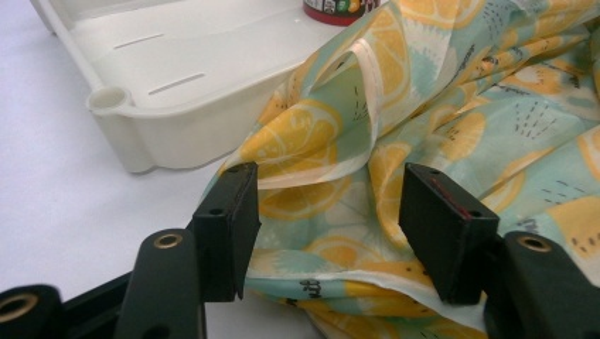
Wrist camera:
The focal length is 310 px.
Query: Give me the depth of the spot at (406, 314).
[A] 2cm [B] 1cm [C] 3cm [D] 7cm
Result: D
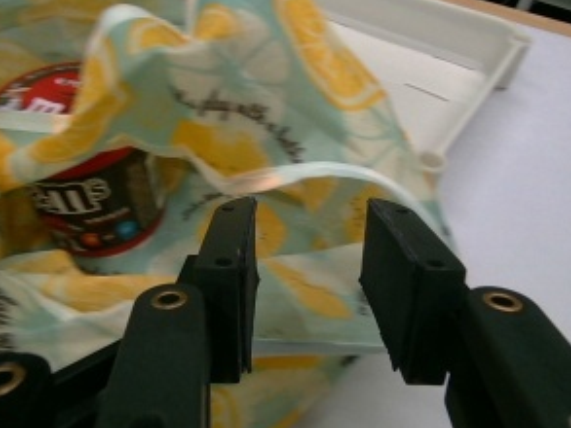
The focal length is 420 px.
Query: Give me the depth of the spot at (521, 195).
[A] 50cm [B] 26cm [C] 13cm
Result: B
